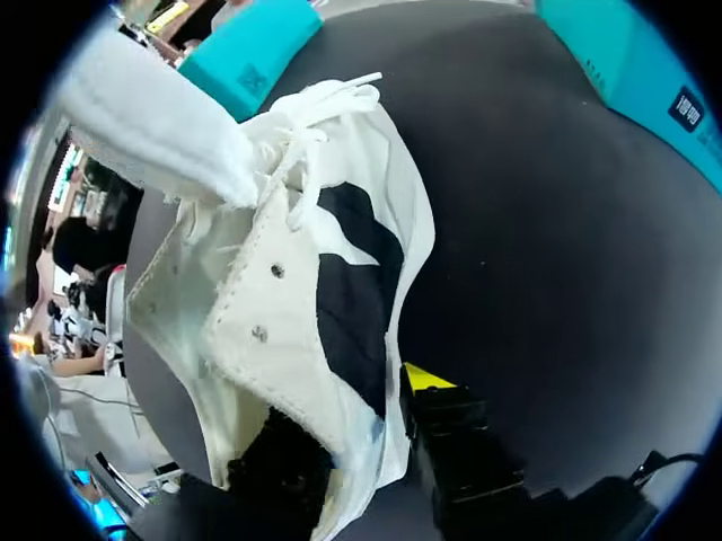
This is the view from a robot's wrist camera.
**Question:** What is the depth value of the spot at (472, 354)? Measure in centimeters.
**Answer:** 12.6 cm.

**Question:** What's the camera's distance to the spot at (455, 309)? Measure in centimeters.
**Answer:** 13.2 cm.

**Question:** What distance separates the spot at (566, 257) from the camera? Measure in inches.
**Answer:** 4.4 in.

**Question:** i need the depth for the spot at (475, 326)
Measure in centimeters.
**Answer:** 12.7 cm.

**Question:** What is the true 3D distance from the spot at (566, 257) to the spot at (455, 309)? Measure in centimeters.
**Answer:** 8.1 cm.

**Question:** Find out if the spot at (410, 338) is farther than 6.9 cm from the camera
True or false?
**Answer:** True.

